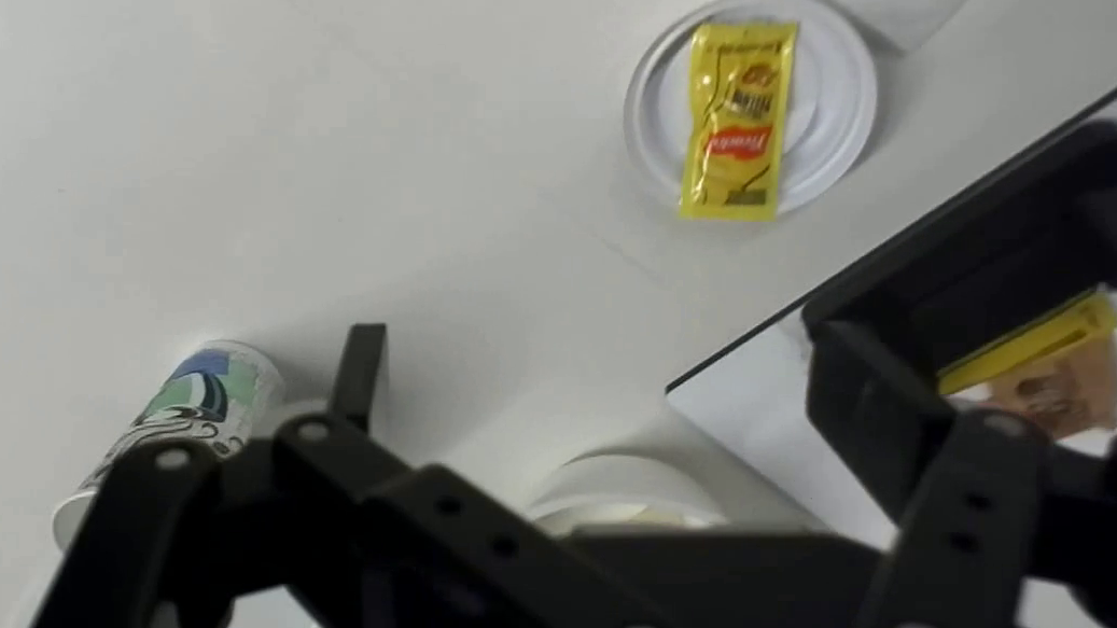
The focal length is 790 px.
Does the yellow packet have a width larger than 2 cm?
Answer: Yes.
So how far away from us is the yellow packet in this picture (centimetres)? Reply in plain English.
Answer: The depth of the yellow packet is 31.3 cm.
Quick check: how far is the bowl at (623, 475) from the small dish at (821, 140) (centimetres)? Reply in plain English.
Answer: The straight-line distance between the bowl and the small dish is 19.2 cm.
What is the longest measurement of the yellow packet (centimetres)? Reply in plain English.
Answer: The estimated length of the yellow packet is 7.9 cm.
